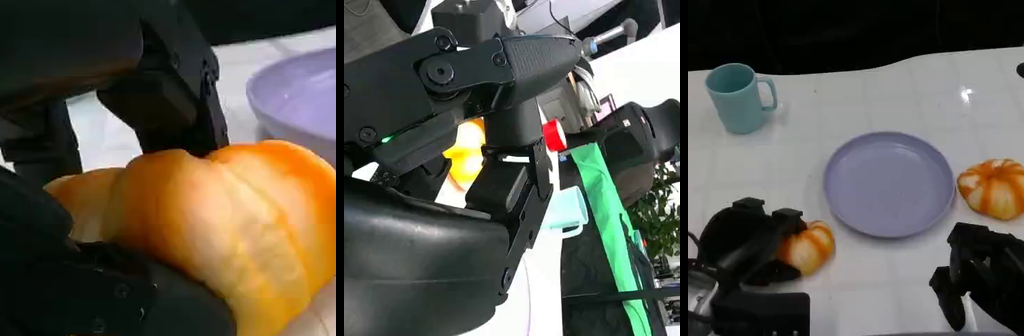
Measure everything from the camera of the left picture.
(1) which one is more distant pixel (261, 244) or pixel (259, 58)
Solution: Pixel (259, 58)
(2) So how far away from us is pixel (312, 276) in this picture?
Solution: Around 12.1 centimeters
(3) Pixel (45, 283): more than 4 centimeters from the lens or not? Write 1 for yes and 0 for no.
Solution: 1
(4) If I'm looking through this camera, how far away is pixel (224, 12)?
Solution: Around 91.7 centimeters
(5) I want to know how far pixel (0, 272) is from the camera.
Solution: Around 8.4 centimeters
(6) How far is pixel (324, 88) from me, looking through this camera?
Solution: Around 30.2 centimeters
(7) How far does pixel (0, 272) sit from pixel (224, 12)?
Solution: Around 90.7 centimeters
